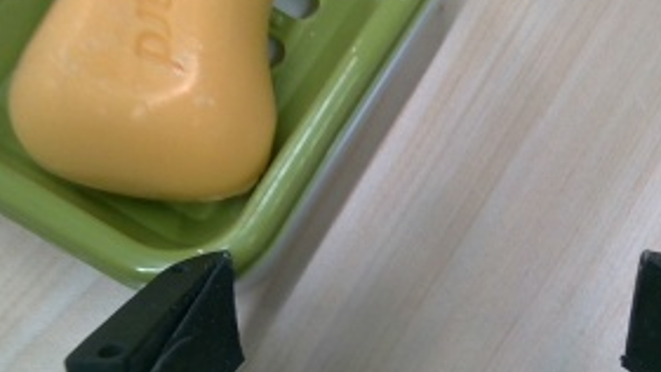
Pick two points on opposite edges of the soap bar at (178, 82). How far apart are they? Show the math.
Real size ≈ 4.9 cm
Endpoints: (12, 82), (271, 82)
Apparent size = 271 - 12 = 259 px
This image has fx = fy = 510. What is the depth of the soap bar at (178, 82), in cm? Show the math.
Depth = focal length × real size / apparent size = 510 × 4.9 / 259 = 9.6 cm
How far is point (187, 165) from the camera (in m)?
0.098
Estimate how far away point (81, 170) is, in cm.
10.1
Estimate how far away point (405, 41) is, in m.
0.114
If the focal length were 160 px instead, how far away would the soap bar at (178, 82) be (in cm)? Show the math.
Depth = focal length × real size / apparent size = 160 × 4.9 / 259 = 3.0 cm
